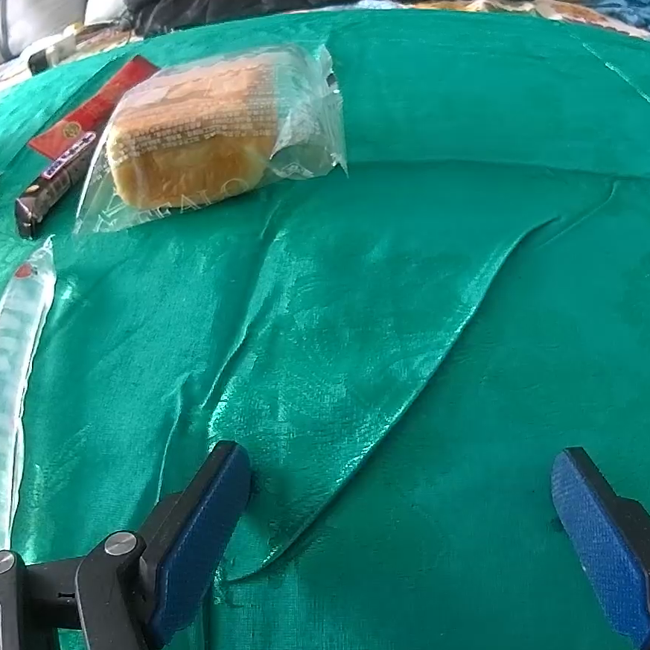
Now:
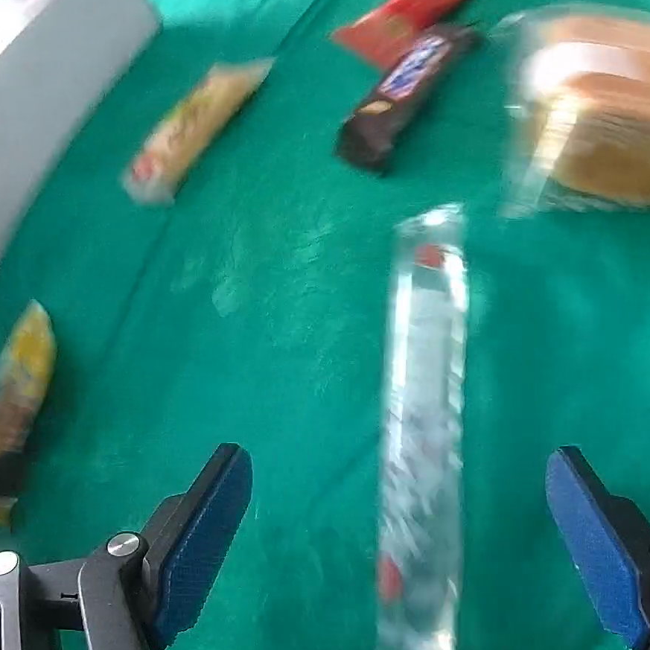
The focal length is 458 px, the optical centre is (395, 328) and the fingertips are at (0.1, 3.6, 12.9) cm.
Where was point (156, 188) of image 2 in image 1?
out of view
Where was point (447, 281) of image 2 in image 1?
[32, 286]
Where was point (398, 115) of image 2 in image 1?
[46, 190]
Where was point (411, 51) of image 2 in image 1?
[72, 144]
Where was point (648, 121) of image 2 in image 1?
[163, 129]
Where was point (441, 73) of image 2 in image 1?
[87, 156]
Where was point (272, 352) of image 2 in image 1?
out of view
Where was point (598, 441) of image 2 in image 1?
[122, 389]
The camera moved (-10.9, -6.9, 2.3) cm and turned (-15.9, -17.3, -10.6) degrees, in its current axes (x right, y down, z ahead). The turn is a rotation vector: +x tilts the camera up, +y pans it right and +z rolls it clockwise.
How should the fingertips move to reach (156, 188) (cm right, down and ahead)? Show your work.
Match in image 1: out of view, so can't triangulate
Estimated depth ≈ 18.7 cm
Right of the camera ≈ -11.2 cm
Down from the camera ≈ -6.6 cm
Offset = (right, down, depth) - fingertips = (-11.2, -6.6, 18.7) - (0.1, 3.6, 12.9) = (-11.3, -10.2, 5.8) cm
Between the fingers? no
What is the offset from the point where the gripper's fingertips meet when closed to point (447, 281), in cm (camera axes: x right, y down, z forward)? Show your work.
Match in image 1: (32, 286)
Lens distortion: too large to triangulate
Estimated depth ≈ 14.5 cm
Right of the camera = (x - centre x) × depth / focal length = (447 - 395) × 14.5 / 458 = 1.6 cm
Down from the camera = (y - centre y) × depth / focal length = (281 - 328) × 14.5 / 458 = -1.5 cm
Offset = (right, down, depth) - fingertips = (1.6, -1.5, 14.5) - (0.1, 3.6, 12.9) = (1.5, -5.1, 1.6) cm
Between the fingers? no
